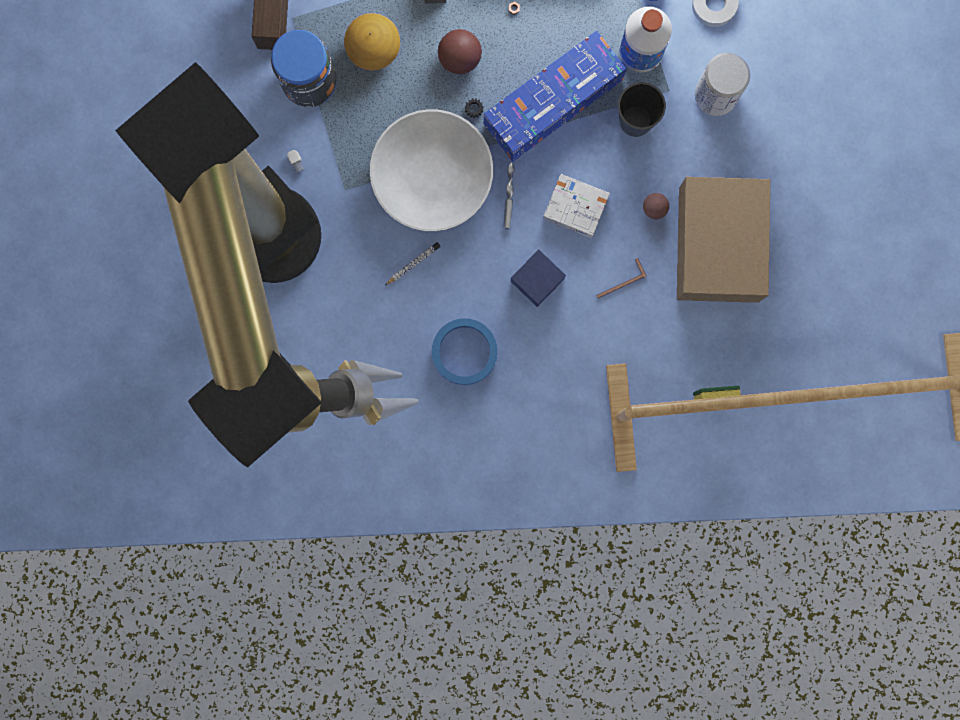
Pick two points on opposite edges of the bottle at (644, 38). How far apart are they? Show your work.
Real size ≈ 6.4 cm
Opposite edges: (624, 32), (666, 46)
Size in the image = √((666 − 624)² + (46 − 32)²) = 44 px
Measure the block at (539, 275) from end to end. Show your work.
Real size ≈ 6.4 cm
Opposite edges: (523, 293), (552, 262)
Size in the image = √((552 − 523)² + (293 − 262)²) = 42 px
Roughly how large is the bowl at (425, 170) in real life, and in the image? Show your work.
Real size ≈ 18.2 cm
Opposite edges: (370, 170), (492, 170)
Size in the image = 492 − 370 = 122 px
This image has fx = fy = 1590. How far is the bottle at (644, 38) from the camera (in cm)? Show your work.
Depth = focal length × real size ÷ size in the image = 1590 × 6.4 ÷ 44 = 231.3 cm
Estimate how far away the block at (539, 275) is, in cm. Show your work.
Depth = focal length × real size ÷ size in the image = 1590 × 6.4 ÷ 42 = 242.3 cm
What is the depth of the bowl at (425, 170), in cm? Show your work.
Depth = focal length × real size ÷ size in the image = 1590 × 18.2 ÷ 122 = 237.2 cm
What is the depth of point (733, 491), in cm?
237.3
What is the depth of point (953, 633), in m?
3.219
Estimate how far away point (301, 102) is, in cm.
239.1
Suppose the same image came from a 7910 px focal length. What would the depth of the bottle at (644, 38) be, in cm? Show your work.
Depth = focal length × real size ÷ size in the image = 7910 × 6.4 ÷ 44 = 1150.5 cm
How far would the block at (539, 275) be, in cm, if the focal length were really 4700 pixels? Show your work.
Depth = focal length × real size ÷ size in the image = 4700 × 6.4 ÷ 42 = 716.2 cm
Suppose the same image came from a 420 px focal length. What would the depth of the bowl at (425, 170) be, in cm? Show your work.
Depth = focal length × real size ÷ size in the image = 420 × 18.2 ÷ 122 = 62.7 cm
